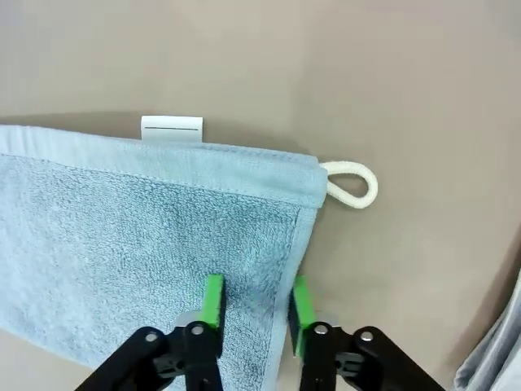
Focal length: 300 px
1. Estimate how far from the lens the white tag is.
Around 0.129 meters
2. Give me the width of the white tag, please.
Around 0.011 meters
3. how far away is the blue towel at (118, 227) from the white tag at (158, 128)
Around 0.058 meters
4. Please tell me the depth of the blue towel at (118, 227) as seen from the camera.
Around 0.145 meters
